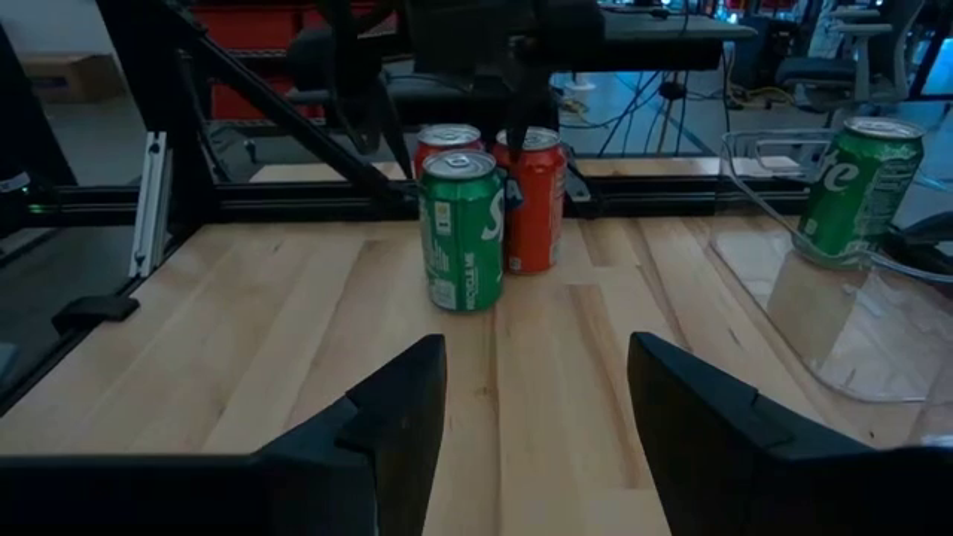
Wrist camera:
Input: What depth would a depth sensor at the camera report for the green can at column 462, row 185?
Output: about 34.1cm
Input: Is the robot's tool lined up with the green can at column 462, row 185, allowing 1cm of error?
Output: no
